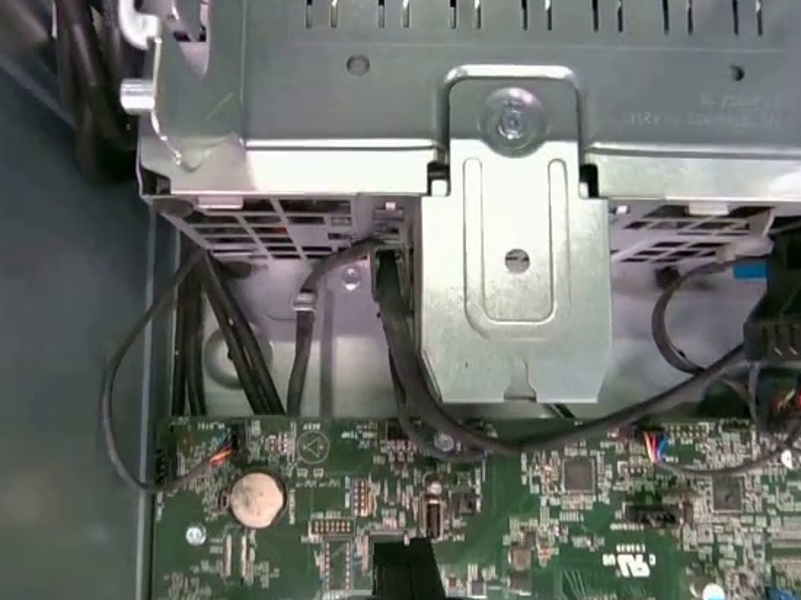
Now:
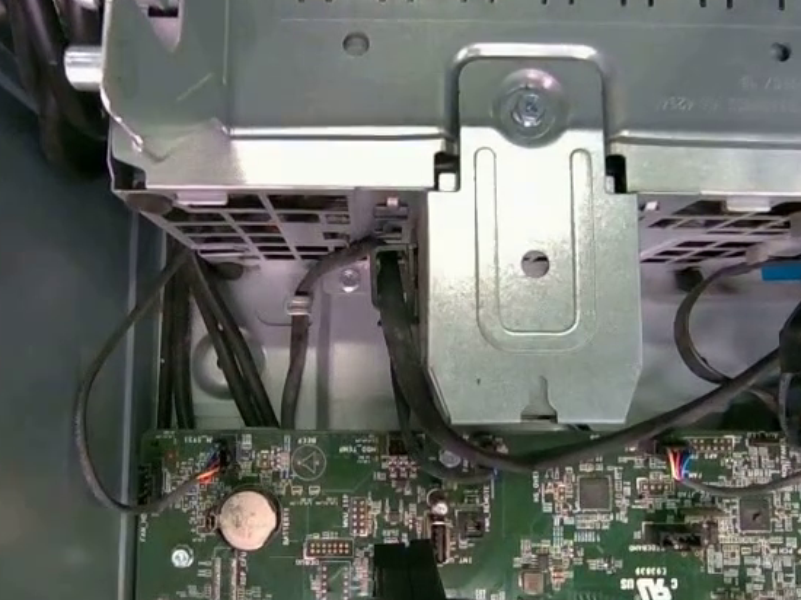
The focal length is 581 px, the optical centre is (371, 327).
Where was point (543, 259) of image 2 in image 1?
[525, 257]
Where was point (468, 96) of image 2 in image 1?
[457, 112]
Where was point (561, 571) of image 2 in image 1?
[547, 548]
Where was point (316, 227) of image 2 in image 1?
[321, 229]
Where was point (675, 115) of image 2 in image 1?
[642, 129]
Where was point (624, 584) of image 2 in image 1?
[605, 560]
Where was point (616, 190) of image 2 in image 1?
[589, 195]
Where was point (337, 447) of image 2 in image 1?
[339, 433]
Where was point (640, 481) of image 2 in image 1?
[620, 464]
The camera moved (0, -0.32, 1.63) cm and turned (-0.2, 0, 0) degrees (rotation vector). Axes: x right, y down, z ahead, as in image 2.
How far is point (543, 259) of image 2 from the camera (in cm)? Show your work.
In image 1: (525, 257)
Lens distortion: small
With the camera's turn undone = (525, 257) rotated by (0.2, 0, 0) degrees = (525, 255)
Disparity in x = 525 − 543 = -18 px
Pixels from centre = 525 − 371 = 154 px
Depth = (focal length × move right − pixels from centre × move ahead) / disparity = (581 × 0 − 154 × 1.63) / (-18) = (0 − 251.02) / (-18) = -251.02 / (-18) = 13.9 cm
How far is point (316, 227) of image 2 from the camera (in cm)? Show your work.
In image 1: (321, 229)
Lens distortion: small
With the camera's turn undone = (321, 229) rotated by (0.2, 0, 0) degrees = (321, 227)
Disparity in x = 321 − 316 = 5 px, too small to triangulate
Depth by eye ≈ 17.1 cm
